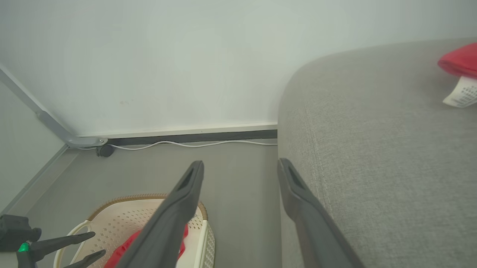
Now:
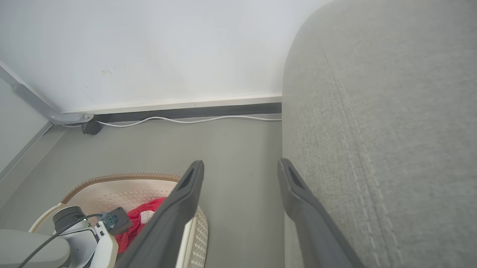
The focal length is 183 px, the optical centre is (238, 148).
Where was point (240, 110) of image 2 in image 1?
[241, 135]
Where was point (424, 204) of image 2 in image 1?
[347, 212]
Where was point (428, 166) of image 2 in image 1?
[351, 192]
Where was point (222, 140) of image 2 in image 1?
[225, 162]
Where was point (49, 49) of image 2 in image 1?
[74, 83]
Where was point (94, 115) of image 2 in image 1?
[108, 139]
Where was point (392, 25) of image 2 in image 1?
[347, 93]
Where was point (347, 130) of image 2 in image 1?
[313, 168]
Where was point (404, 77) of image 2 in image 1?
[347, 135]
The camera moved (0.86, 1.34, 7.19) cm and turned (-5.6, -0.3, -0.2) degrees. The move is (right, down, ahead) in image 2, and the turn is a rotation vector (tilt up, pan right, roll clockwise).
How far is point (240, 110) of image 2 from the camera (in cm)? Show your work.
Same point in image 1: (241, 135)
Lens distortion: small
Without the rotation = (241, 135) rotated by (5.6, 0.3, 0.2) degrees = (242, 117)
Parallax in y = 117 - 110 = 7 px, too small to triangulate
Depth ~ 64.2 cm
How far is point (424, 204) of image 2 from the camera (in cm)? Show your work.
Same point in image 1: (347, 212)
Lens distortion: too large to triangulate
Depth ~ 7.2 cm
